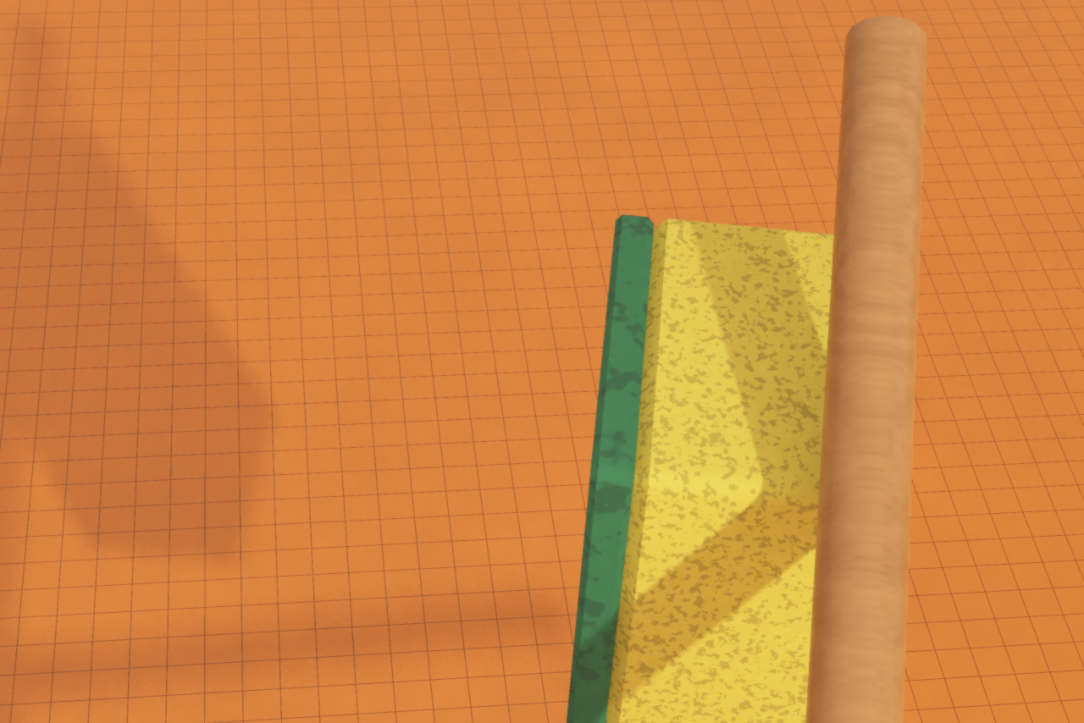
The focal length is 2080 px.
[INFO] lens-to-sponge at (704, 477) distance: 0.280 m
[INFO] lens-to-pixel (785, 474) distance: 0.281 m
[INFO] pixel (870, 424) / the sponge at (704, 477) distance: 0.025 m
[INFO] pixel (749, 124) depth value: 0.768 m
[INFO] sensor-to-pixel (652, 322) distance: 0.305 m
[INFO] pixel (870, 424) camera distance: 0.269 m
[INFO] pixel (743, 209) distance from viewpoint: 0.730 m
